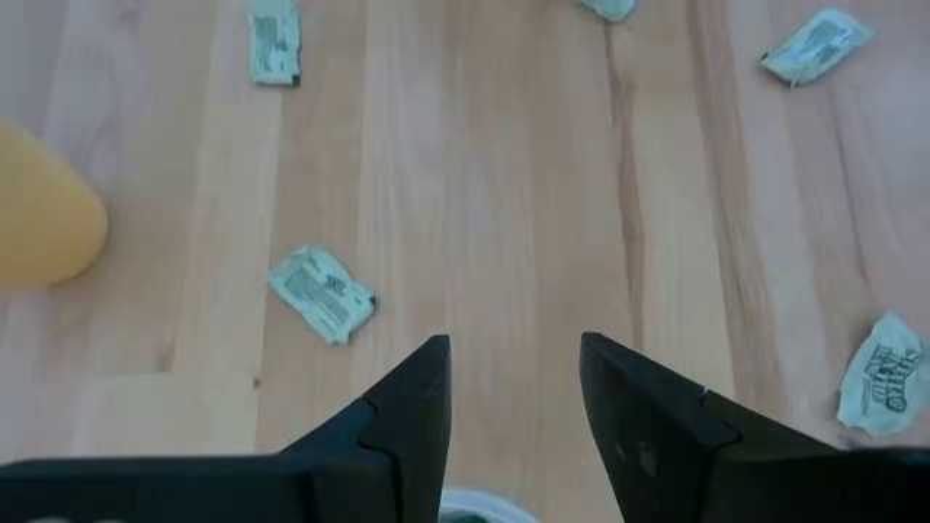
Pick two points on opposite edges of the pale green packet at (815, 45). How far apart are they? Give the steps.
Actual size ~ 2.8 cm
Edge pixels: (802, 28), (832, 68)
Apparent size = sqrt((832 - 802)**2 + (68 - 28)**2) = 50 px
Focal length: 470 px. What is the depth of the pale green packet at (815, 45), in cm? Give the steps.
Depth = focal length * actual size / apparent size = 470 * 2.8 / 50 = 26.3 cm
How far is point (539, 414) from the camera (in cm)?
22.5
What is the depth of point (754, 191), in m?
0.245
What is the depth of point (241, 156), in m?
0.262
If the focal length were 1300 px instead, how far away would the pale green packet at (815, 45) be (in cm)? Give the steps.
Depth = focal length * actual size / apparent size = 1300 * 2.8 / 50 = 72.8 cm
